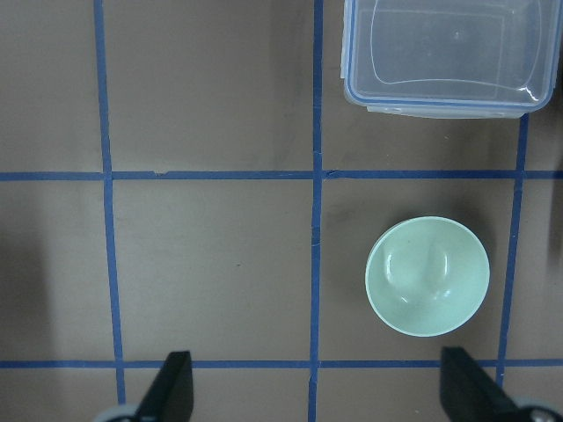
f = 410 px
### The spot at pixel 316,264 from the spot at pixel 535,356, distance?
[A] 55 cm
[B] 97 cm
[C] 31 cm
[D] 174 cm
C

### How much distance lies between the spot at pixel 447,177 and the spot at pixel 493,388, point to point?
[A] 40 cm
[B] 26 cm
A

### Tell me the distance from the viewpoint to the spot at pixel 422,109.
[A] 19 cm
[B] 27 cm
[C] 40 cm
C

### Could you tell me how far apart the spot at pixel 422,109 and the spot at pixel 13,17 really are?
[A] 164 cm
[B] 45 cm
[C] 69 cm
[D] 107 cm
B

### Say the depth of the spot at pixel 316,264.
[A] 106 cm
[B] 49 cm
B

